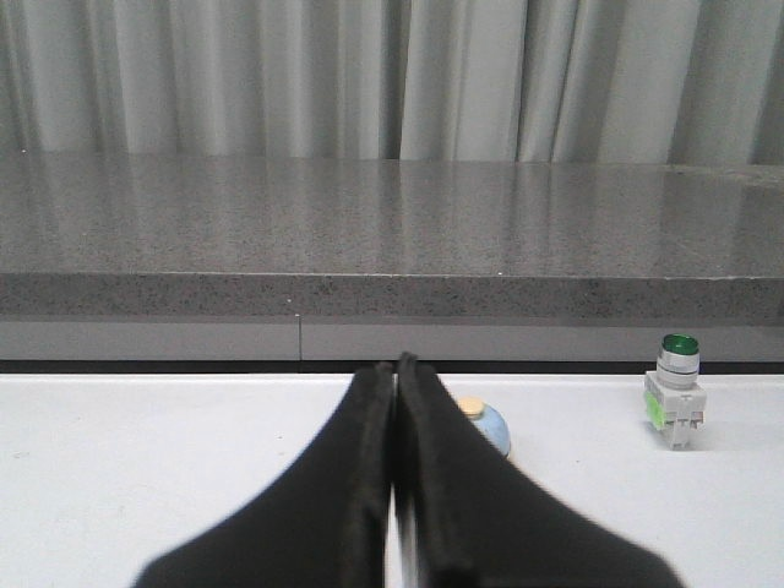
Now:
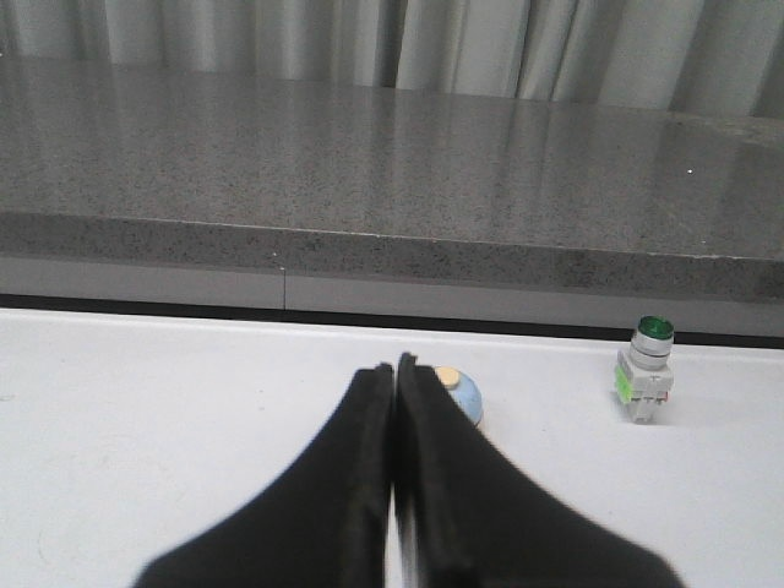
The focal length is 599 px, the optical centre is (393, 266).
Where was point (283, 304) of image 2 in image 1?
[300, 354]
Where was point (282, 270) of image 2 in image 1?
[297, 316]
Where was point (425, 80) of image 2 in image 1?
[428, 150]
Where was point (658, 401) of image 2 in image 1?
[693, 423]
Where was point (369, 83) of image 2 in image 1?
[374, 157]
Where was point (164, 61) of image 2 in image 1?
[179, 149]
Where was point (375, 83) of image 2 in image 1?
[379, 157]
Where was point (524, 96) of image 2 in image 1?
[524, 159]
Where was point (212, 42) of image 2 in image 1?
[224, 127]
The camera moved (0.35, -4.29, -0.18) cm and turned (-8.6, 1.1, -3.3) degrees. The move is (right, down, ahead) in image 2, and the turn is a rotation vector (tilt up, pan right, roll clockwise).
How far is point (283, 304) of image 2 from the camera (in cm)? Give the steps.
Match in image 1: (300, 354)
Lens distortion: small
Corrected for the turn = (300, 354) rotated by (8.6, -1.1, 3.3) degrees = (287, 258)
Shift in y = 258 - 304 = -46 px
Pixels from centre = 258 - 266 = -8 px
Depth = (focal length * move down - pixels from centre * move ahead) / shift = (599 * (-4.29) - (-8) * (-0.18)) / (-46) = (-2569.71 - 1.44) / (-46) = -2571.15 / (-46) = 55.9 cm
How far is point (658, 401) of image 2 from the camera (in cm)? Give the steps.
Match in image 1: (693, 423)
Lens distortion: small
Corrected for the turn = (693, 423) rotated by (8.6, -1.1, 3.3) degrees = (664, 345)
Shift in y = 345 - 401 = -56 px
Pixels from centre = 345 - 266 = 79 px
Depth = (focal length * move down - pixels from centre * move ahead) / shift = (599 * (-4.29) - 79 * (-0.18)) / (-56) = (-2569.71 - (-14.22)) / (-56) = -2555.49 / (-56) = 45.6 cm
